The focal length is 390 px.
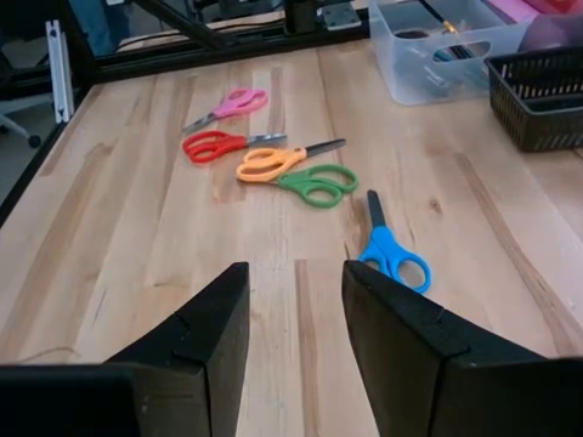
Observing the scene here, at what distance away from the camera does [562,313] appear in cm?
28.0

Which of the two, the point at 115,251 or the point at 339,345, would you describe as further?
the point at 115,251

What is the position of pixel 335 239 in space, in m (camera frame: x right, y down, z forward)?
(0.038, 0.018, 0.348)

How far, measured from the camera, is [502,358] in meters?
0.062

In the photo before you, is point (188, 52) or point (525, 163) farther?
point (188, 52)

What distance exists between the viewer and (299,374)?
271 millimetres

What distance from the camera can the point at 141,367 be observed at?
3.8 cm

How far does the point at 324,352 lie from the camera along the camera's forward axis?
11.00 inches

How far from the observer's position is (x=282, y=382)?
0.879 feet

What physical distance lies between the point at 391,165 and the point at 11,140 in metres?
2.645

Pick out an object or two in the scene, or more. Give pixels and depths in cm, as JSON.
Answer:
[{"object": "blue scissors", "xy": [390, 253], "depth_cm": 32.1}]

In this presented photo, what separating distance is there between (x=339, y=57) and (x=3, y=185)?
2.096 meters

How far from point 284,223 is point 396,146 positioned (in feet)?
0.503

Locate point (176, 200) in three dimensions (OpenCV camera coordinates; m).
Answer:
(-0.121, -0.019, 0.407)

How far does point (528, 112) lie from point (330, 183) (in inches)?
7.10

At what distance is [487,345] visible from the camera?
6.6 cm

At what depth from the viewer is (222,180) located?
1.385ft

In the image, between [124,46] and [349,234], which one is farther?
[124,46]
